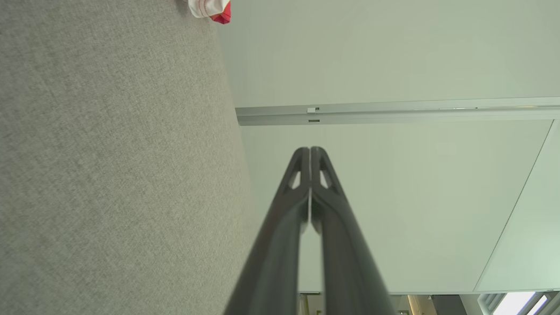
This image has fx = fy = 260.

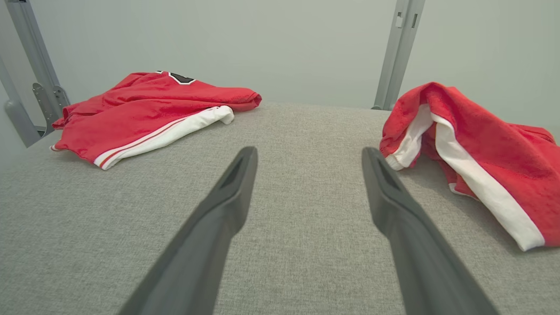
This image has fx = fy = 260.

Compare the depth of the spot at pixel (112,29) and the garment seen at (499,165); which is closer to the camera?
garment seen at (499,165)
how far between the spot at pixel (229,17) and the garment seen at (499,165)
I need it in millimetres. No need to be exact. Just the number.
670
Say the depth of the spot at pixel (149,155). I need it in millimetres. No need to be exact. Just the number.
315
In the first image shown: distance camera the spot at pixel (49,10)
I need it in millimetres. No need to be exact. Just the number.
142
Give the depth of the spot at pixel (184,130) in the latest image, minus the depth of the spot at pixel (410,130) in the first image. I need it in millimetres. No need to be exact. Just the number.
-429
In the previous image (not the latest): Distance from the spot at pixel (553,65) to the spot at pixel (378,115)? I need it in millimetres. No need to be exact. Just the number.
464
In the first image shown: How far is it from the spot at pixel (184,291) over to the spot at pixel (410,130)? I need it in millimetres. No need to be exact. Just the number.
735
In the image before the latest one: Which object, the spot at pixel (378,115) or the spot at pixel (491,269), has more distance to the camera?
spot at pixel (491,269)
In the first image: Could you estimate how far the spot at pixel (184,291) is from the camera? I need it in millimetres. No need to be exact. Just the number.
277
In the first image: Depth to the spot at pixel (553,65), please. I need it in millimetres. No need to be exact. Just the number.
590
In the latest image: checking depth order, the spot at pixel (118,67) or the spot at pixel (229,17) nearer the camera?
spot at pixel (229,17)
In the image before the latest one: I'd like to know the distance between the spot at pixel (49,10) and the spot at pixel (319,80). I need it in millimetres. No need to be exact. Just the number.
639
